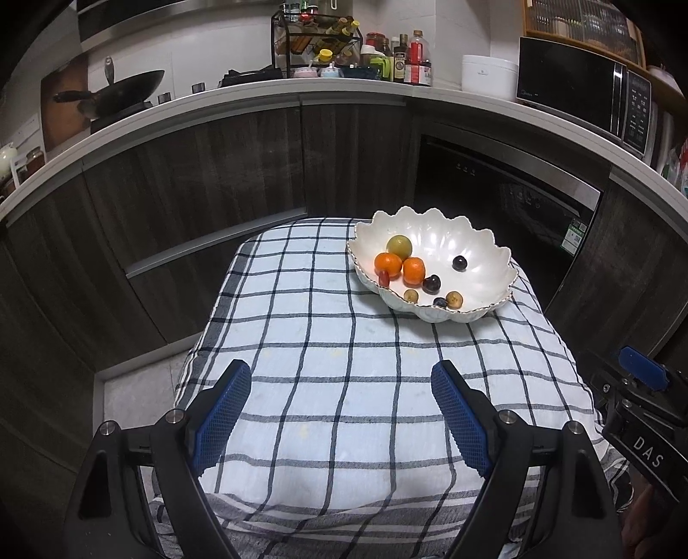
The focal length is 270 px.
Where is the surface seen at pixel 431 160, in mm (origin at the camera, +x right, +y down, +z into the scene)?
(293, -436, 751)

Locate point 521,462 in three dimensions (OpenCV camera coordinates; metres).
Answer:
(0.050, 0.047, 0.049)

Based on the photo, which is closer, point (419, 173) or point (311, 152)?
point (311, 152)

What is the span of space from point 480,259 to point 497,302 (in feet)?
0.499

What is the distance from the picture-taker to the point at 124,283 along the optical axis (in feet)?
1.890

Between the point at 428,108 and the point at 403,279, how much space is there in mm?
628

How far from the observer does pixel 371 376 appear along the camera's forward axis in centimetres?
31.3

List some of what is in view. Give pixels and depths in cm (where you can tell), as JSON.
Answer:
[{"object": "wok", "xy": [125, 90]}, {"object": "white cooker", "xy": [488, 72]}, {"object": "checked cloth", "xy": [344, 366], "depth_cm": 32.4}, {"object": "white scalloped bowl", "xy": [477, 257], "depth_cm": 45.2}, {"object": "green-yellow round fruit", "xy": [398, 246], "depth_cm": 44.9}]

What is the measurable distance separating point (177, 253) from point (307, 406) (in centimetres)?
60.0

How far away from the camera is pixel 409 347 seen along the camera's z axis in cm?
34.5

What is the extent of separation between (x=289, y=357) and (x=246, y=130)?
0.554 metres

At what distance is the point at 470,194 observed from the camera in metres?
0.677

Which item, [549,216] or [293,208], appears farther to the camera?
[293,208]

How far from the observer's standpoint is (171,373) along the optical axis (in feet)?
2.641

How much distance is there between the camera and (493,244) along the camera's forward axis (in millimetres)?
428

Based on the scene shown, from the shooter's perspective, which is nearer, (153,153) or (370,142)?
(153,153)

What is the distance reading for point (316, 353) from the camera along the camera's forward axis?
0.338m

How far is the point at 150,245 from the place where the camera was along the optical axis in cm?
57.5
